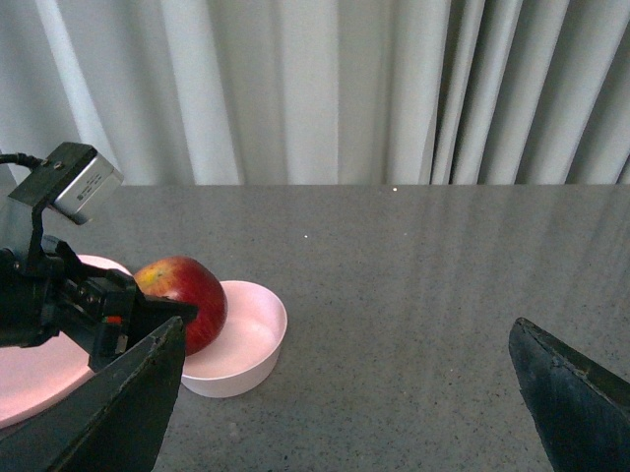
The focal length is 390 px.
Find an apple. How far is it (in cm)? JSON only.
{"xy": [178, 277], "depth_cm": 32.6}
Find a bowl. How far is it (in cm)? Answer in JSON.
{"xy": [239, 359], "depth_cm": 37.7}
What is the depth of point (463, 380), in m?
0.363
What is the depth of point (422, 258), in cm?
52.2
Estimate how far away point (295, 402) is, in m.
0.343
